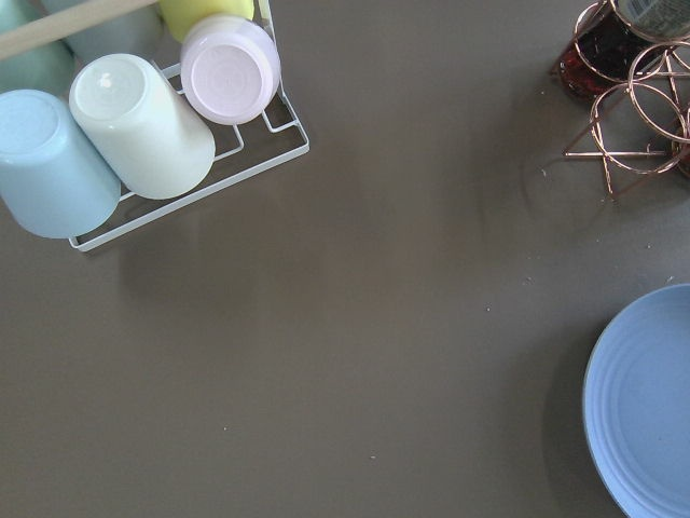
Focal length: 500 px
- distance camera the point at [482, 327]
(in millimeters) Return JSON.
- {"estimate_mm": 447}
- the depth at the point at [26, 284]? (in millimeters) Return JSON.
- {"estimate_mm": 435}
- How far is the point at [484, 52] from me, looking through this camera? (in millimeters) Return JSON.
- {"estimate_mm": 514}
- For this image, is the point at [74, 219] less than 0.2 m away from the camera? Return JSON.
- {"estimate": false}
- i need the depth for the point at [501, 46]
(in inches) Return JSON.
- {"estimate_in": 20.3}
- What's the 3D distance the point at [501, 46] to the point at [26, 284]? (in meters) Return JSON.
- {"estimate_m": 0.507}
